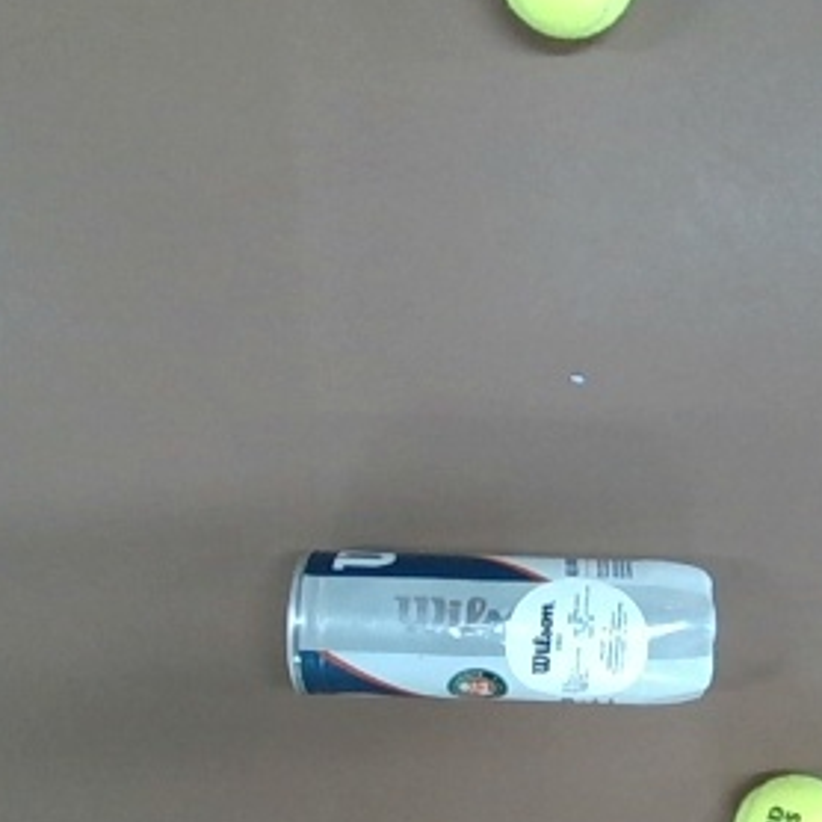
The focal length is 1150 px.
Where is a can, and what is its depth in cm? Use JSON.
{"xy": [382, 625], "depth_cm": 56.2}
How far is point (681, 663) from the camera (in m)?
0.568
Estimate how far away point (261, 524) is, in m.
0.622
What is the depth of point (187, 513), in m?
0.620
